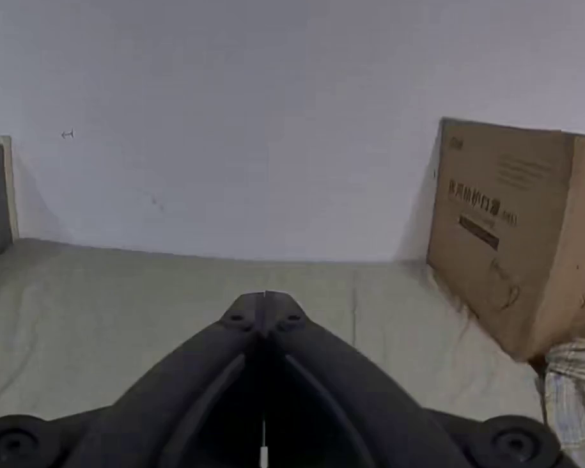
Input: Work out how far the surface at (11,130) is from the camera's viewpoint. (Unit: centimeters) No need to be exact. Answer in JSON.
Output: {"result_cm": 101}
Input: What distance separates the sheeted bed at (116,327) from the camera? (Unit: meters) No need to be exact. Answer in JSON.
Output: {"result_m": 0.76}
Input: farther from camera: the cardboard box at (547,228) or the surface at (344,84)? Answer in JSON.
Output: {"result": "surface at (344,84)"}
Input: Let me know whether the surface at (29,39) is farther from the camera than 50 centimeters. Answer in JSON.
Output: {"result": true}
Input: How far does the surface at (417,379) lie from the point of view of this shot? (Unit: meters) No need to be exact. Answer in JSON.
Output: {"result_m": 0.68}
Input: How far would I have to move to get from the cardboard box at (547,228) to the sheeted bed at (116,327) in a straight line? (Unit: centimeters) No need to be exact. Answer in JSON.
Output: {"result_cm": 95}
